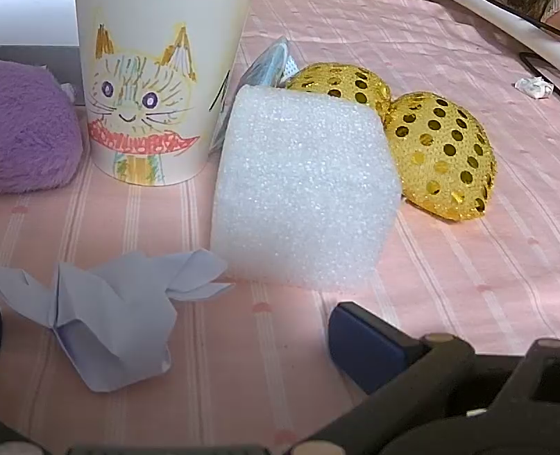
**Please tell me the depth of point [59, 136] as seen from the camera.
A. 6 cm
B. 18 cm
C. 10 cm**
B

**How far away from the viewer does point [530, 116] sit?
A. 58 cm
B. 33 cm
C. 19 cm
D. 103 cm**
B

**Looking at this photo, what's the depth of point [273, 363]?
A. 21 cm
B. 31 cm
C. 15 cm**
C

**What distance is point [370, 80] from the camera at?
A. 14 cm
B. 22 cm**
B

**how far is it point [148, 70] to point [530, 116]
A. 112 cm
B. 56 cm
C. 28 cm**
C

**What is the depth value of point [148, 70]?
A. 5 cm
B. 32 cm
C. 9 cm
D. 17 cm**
D

